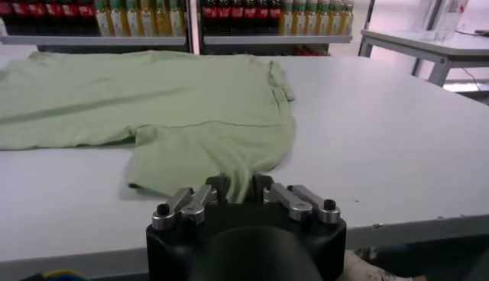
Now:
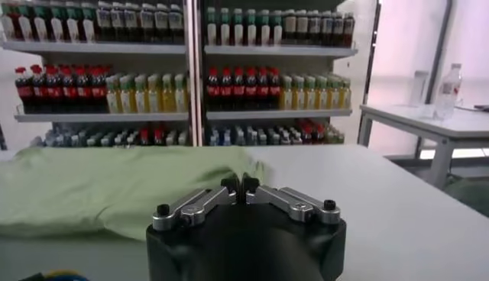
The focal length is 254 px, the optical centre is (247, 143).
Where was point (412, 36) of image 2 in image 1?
out of view
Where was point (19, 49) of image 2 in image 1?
out of view
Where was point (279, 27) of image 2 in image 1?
out of view
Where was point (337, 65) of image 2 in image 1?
out of view
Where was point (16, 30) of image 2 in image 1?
out of view
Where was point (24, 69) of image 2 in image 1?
out of view
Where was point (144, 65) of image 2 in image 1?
out of view
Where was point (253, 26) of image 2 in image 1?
out of view
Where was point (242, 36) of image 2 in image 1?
out of view
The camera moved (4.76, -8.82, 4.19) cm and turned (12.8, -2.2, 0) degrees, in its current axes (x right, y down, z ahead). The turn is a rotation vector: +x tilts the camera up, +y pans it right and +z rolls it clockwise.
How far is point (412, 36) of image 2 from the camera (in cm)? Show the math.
Match in image 1: out of view, so can't triangulate
Depth ≈ 210.0 cm
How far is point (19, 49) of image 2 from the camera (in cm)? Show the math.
Match in image 1: out of view, so can't triangulate
Depth ≈ 124.9 cm
